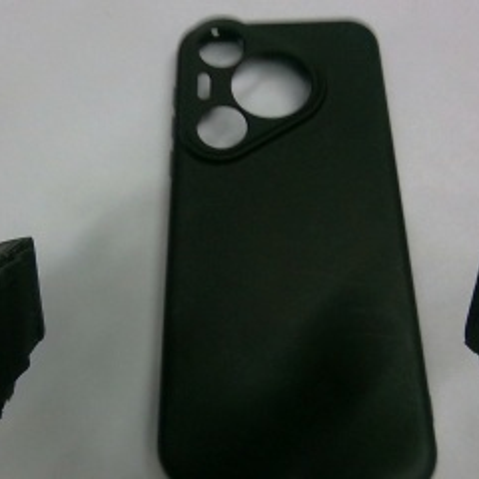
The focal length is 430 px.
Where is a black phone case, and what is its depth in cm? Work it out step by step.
Position in the image: (294, 390)
Edge pixels: (170, 249), (406, 249)
Size in pixels = 406 − 170 = 236 px
True size ≈ 7.4 cm
Depth = focal length × true size / size in pixels = 430 × 7.4 / 236 = 13.5 cm
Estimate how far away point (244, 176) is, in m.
0.146
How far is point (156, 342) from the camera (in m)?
0.139
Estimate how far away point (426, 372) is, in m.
0.125
